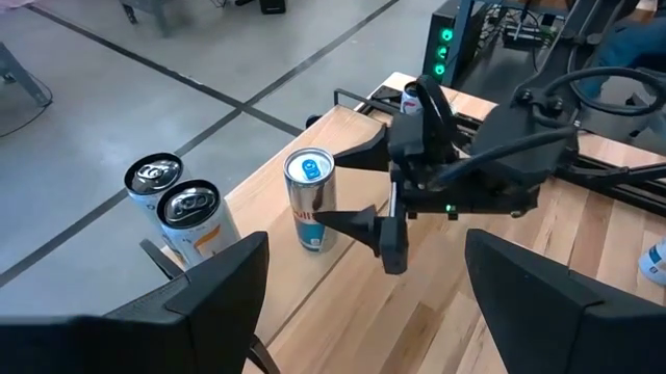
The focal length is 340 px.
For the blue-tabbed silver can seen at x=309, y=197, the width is 4.8cm.
